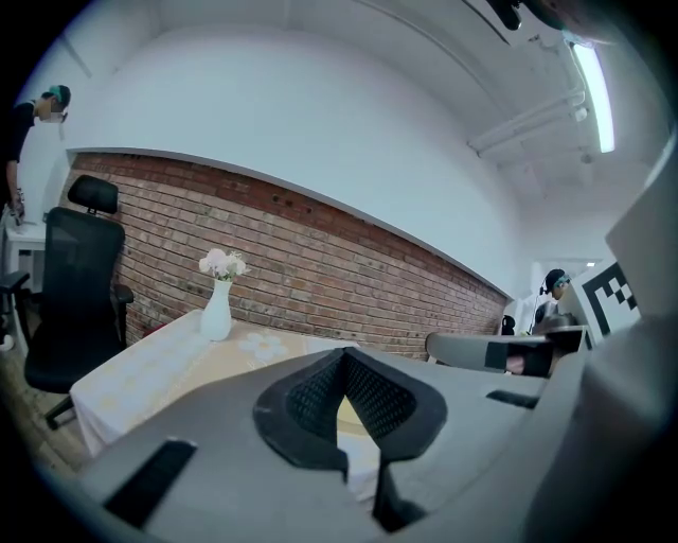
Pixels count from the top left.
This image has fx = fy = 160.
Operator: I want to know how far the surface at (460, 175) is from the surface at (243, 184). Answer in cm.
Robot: about 170.9 centimetres
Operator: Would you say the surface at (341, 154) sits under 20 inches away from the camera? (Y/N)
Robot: N
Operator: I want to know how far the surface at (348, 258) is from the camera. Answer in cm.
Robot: about 96.4 centimetres
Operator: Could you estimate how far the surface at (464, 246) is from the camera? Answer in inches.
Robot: about 45.2 inches
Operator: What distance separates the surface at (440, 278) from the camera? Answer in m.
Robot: about 1.237 metres
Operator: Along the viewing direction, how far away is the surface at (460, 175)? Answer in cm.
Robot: about 112.4 centimetres
